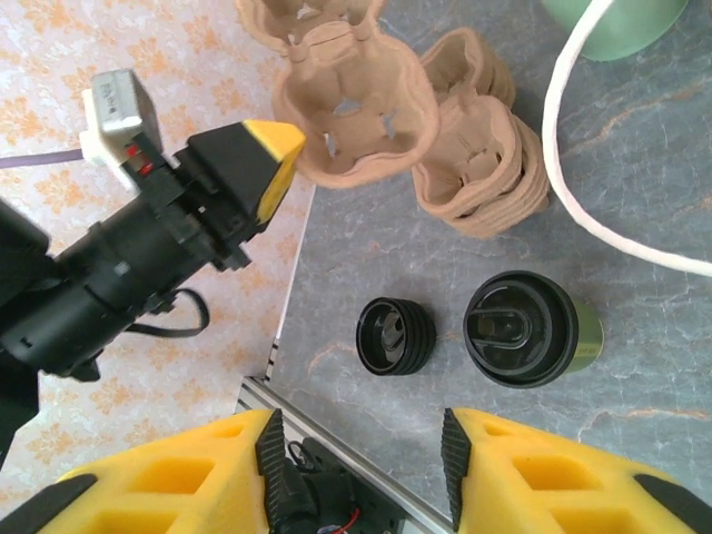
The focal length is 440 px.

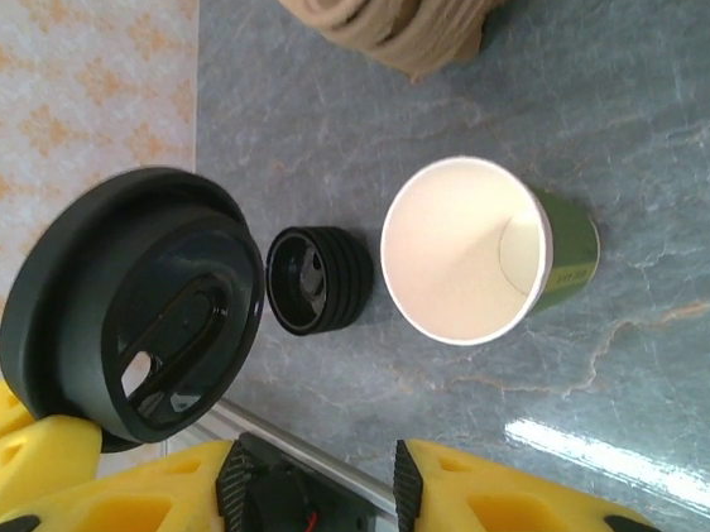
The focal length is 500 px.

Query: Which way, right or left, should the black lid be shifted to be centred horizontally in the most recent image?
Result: Right
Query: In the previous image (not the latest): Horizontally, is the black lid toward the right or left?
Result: Right
